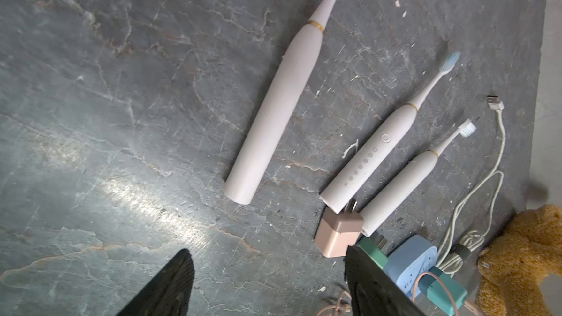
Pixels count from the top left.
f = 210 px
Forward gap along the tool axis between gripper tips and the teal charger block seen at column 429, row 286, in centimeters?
13.5 cm
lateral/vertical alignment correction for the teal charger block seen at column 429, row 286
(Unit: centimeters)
24.2 cm to the right and 24.4 cm down
